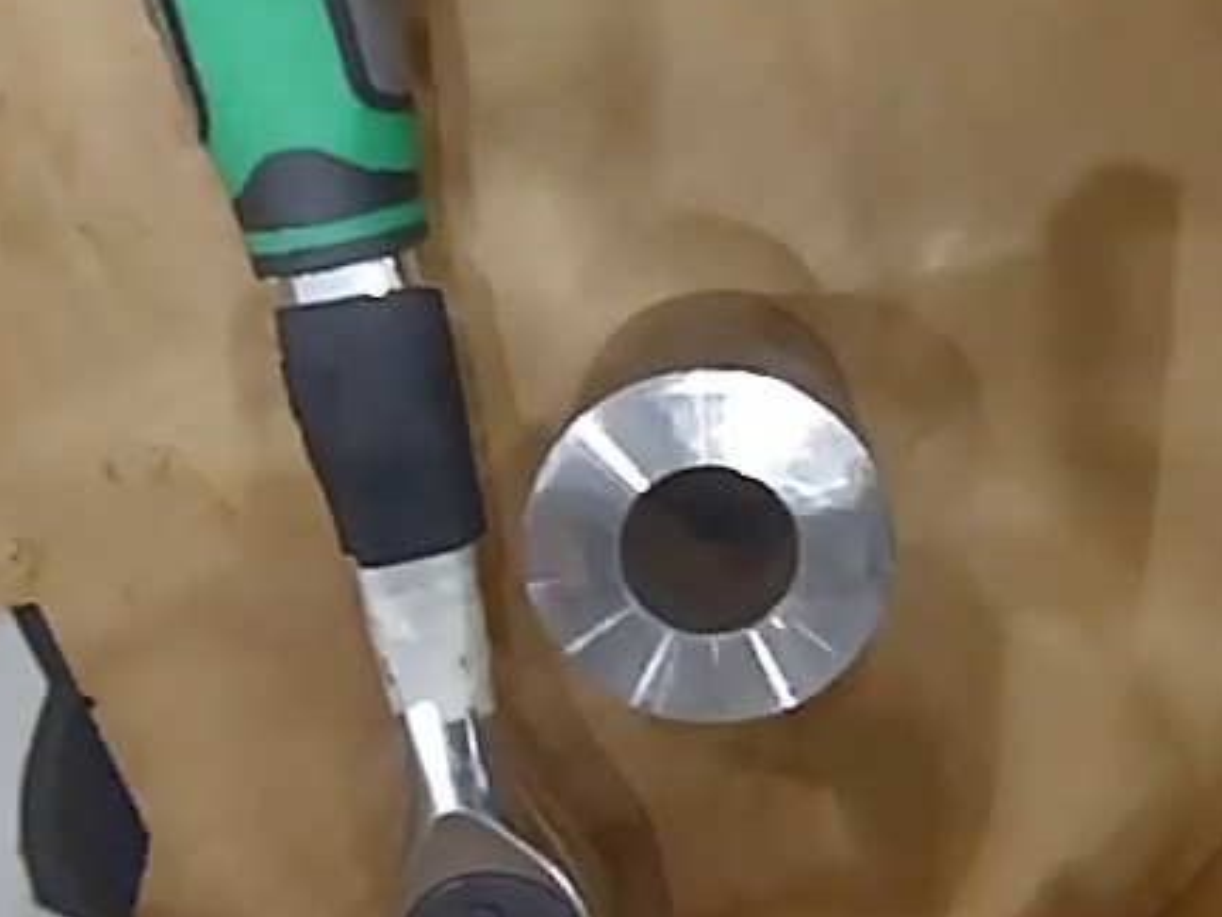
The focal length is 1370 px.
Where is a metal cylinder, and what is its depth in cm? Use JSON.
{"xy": [711, 527], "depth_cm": 15.2}
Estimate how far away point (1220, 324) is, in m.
0.19
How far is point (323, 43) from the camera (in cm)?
15.0
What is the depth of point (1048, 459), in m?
0.19
